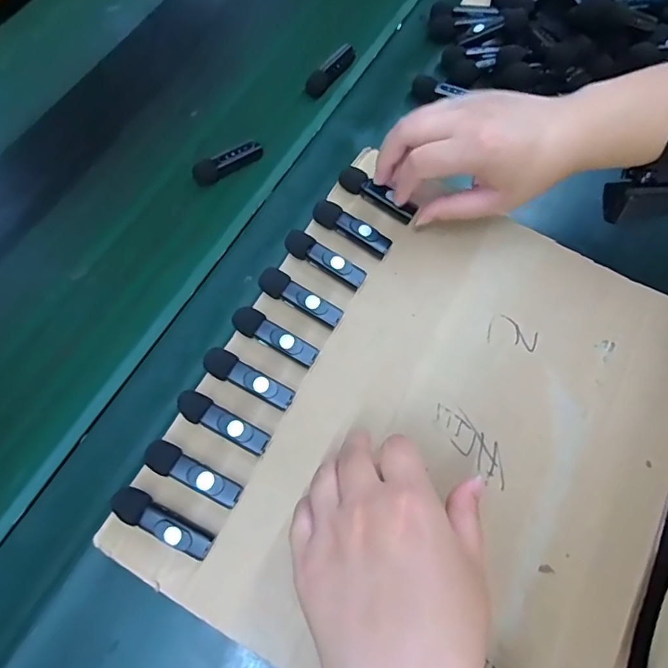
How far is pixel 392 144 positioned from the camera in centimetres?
33.8

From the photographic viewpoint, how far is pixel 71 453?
0.357 metres

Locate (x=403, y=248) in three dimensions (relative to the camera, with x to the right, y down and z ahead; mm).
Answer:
(54, -67, 374)

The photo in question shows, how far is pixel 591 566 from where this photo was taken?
1.005 ft

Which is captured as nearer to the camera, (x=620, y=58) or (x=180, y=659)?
(x=180, y=659)

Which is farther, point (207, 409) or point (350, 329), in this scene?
point (350, 329)

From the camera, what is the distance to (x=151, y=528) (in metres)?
0.291

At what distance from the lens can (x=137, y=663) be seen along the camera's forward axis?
29.8 centimetres

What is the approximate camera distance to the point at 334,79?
469mm

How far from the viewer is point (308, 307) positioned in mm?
341

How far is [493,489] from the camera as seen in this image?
1.050 feet

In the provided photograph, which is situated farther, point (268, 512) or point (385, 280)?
point (385, 280)

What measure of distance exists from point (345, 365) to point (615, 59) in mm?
378

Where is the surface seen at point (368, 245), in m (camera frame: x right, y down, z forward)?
(0.026, -0.067, 0.364)

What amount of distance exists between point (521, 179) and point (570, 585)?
25.8cm

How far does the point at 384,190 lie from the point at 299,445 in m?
0.202

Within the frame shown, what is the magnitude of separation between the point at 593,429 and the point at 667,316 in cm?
11.0

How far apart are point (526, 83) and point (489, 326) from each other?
250 millimetres

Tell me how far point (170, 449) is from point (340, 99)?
358 millimetres

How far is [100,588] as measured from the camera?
0.316 m

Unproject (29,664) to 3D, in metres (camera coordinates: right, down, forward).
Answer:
(-0.183, 0.198, 0.294)
